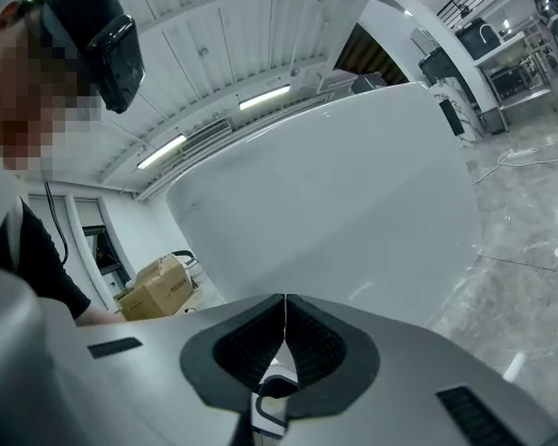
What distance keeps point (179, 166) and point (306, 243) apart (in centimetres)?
454.1

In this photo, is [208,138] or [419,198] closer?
[419,198]

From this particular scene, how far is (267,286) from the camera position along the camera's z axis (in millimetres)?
260

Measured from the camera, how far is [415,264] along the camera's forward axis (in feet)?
0.994

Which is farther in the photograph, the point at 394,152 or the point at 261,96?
the point at 261,96

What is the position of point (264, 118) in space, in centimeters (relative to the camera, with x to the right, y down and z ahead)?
(-39.5, -273.0, 374.8)

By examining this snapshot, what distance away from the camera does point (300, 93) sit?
12.171 ft

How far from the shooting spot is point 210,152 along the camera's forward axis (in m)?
3.870

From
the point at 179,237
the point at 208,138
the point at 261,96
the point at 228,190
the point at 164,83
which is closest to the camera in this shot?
the point at 228,190

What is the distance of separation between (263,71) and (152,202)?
4494 mm

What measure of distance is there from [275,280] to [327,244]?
0.353ft

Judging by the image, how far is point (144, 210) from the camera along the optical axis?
3879mm

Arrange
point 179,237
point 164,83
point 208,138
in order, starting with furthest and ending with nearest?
point 179,237 > point 208,138 > point 164,83

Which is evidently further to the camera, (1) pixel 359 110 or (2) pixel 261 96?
(2) pixel 261 96

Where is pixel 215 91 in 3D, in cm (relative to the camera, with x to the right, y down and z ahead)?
(-124.3, -249.8, 245.0)

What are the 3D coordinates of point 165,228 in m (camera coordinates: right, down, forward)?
(-3.286, 0.180, 4.154)

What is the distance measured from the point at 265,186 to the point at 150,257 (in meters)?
4.530

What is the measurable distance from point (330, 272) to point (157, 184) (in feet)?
16.035

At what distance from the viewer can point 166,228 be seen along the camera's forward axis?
4.158m

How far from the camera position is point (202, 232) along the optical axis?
258mm

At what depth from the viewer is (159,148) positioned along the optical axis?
8.907 ft

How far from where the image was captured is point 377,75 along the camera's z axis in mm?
2347

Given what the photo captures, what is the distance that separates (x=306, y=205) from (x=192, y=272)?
364.0 centimetres
